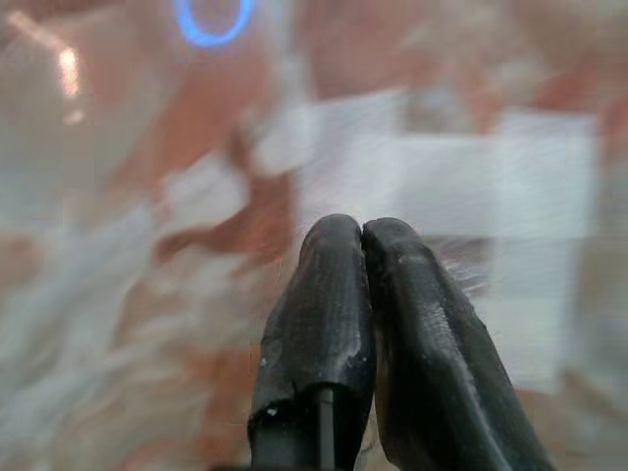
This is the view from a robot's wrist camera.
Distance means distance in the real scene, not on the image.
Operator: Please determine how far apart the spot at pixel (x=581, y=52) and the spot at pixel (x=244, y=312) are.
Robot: They're about 141 millimetres apart.
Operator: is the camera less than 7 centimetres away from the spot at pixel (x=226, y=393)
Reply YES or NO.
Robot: NO
